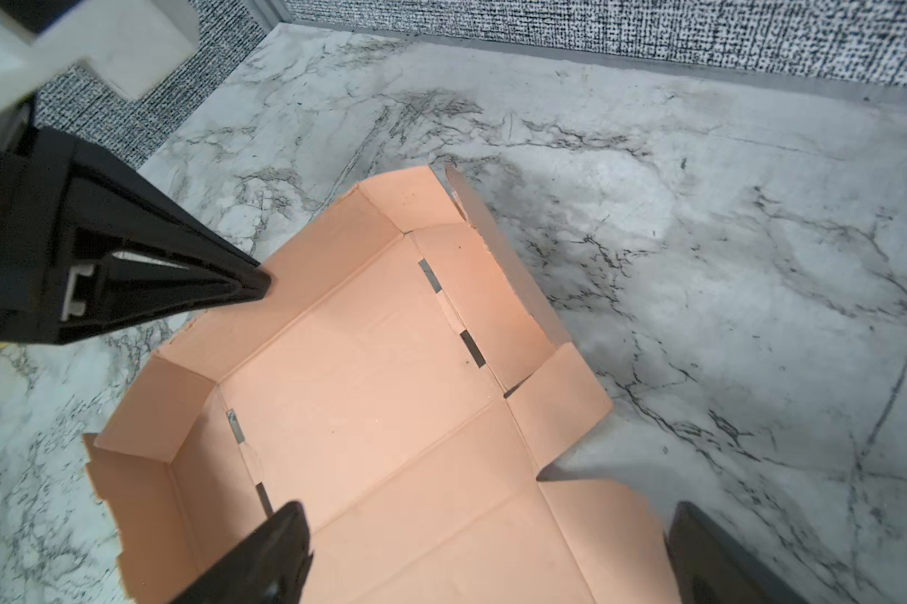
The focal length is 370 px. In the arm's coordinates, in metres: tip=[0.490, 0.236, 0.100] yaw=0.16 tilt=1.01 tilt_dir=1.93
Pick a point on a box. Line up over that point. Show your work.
Box: pixel (377, 396)
Where the gripper would land: (553, 534)
Error right in the picture ~ -0.097 m
Error up in the picture ~ 0.065 m
Picture right, in the arm's axes = (cos(yaw), sin(yaw)) = (cos(0.16), sin(0.16)) = (0.987, 0.159)
Picture up, in the arm's axes = (-sin(yaw), cos(yaw)) = (-0.159, 0.987)
Move = error right * picture right + error up * picture up = -0.097 * (0.987, 0.159) + 0.065 * (-0.159, 0.987) = (-0.106, 0.049) m
Goal = tip + move = (0.490, 0.236) + (-0.106, 0.049) = (0.384, 0.285) m
Distance to move = sqrt((-0.106)**2 + 0.049**2) = 0.117 m
Lined up to begin with (within 0.02 m)? 0.117 >= 0.02, so no
